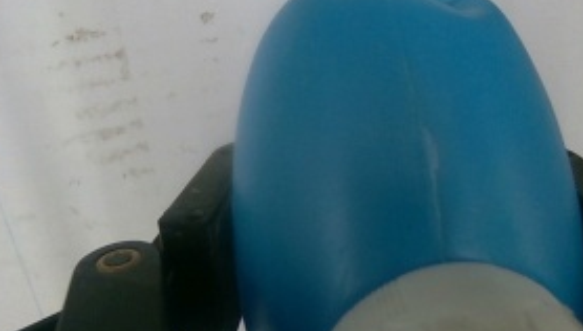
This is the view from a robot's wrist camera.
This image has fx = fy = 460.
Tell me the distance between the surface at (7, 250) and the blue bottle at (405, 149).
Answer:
Around 0.242 metres
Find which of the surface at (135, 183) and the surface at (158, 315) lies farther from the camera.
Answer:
The surface at (135, 183)
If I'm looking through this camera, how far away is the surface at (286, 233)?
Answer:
Around 0.076 metres
